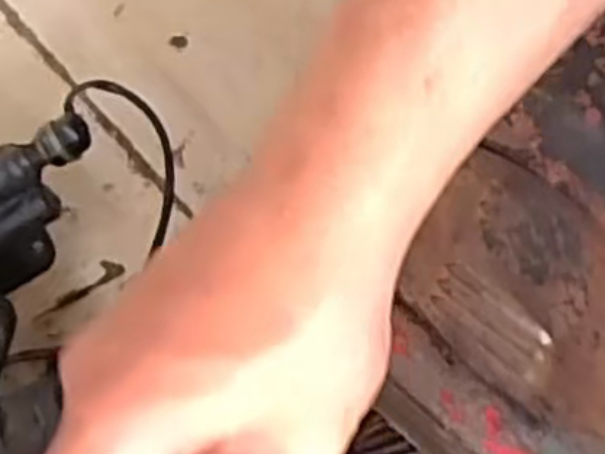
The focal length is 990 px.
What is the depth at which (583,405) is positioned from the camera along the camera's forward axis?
354mm

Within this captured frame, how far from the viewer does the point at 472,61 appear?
0.853 feet

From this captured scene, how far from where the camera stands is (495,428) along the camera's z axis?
15.10 inches

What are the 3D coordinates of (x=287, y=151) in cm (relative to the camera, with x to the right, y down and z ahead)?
(-0.4, -2.0, 27.2)

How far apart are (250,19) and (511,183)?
508 mm

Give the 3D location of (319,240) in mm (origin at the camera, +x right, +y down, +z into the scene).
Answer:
(5, 4, 263)

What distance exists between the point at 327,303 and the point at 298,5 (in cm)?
59.2

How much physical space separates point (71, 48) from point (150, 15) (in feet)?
0.221

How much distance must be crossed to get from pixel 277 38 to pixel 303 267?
22.47 inches

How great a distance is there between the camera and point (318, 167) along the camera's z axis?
265 millimetres

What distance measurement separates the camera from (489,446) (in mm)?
382

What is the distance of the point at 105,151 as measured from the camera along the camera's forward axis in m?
0.780

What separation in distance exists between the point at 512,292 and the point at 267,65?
18.78 inches

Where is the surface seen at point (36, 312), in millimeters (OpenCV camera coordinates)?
(-197, 64, 739)

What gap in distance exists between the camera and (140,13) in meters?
0.814

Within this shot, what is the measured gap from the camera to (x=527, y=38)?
0.263 metres

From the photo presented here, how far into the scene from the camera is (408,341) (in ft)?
1.325
